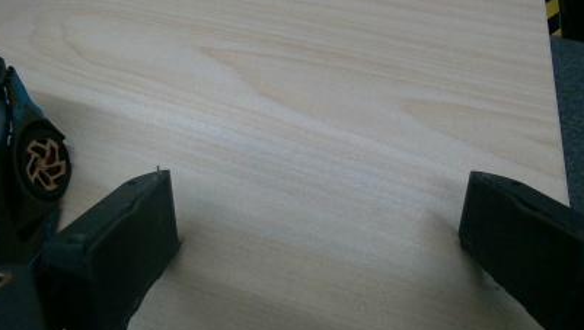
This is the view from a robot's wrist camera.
Prompt: How far off is the spot at (44, 281) from whoever took this picture?
A: 233 mm
B: 142 mm
C: 87 mm
D: 53 mm
Response: D

Prompt: Range to the spot at (421, 99)?
A: 57 mm
B: 124 mm
Response: B

Prompt: How far away does the spot at (37, 194) sit from the point where this was shot?
A: 206 mm
B: 138 mm
C: 92 mm
D: 62 mm
Response: C

Prompt: Distance, the spot at (421, 99) to the spot at (37, 194)?
A: 84 mm
B: 134 mm
Response: B

Prompt: Where along the depth axis is the spot at (340, 310), counting from the camera?
A: 42 mm
B: 89 mm
C: 188 mm
D: 20 mm
Response: B

Prompt: distance camera the spot at (332, 167)
A: 110 mm
B: 192 mm
Response: A

Prompt: camera to the spot at (15, 230) distance pls
A: 162 mm
B: 85 mm
Response: B

Prompt: camera to the spot at (465, 297) distance pls
A: 91 mm
B: 62 mm
Response: A

